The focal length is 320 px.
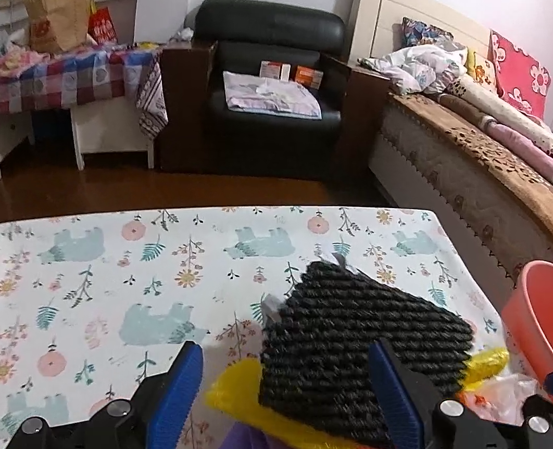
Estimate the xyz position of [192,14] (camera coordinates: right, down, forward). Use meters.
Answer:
(-0.456, -1.166, 1.440)

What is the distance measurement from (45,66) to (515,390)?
151.7cm

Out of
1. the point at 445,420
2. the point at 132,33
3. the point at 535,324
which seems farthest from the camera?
the point at 132,33

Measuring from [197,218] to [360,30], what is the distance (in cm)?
172.0

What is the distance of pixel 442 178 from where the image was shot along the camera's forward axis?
93.2 centimetres

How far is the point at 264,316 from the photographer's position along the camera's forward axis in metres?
0.234

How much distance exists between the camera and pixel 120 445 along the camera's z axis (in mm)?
56

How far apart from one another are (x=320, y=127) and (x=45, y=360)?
1.190m

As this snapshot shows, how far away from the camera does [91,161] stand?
4.321 ft

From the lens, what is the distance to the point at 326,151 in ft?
4.314

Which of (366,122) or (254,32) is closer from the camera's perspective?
(366,122)

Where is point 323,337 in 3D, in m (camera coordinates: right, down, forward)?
(0.021, 0.050, 0.135)

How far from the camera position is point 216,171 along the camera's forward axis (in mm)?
1313

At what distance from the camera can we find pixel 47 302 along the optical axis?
0.205m

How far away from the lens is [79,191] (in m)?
1.135

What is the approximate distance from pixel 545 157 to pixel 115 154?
68.74 inches

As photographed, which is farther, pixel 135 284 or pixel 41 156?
pixel 41 156

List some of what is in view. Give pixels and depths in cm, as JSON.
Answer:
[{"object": "black mat", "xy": [356, 340], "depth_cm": 13.4}]
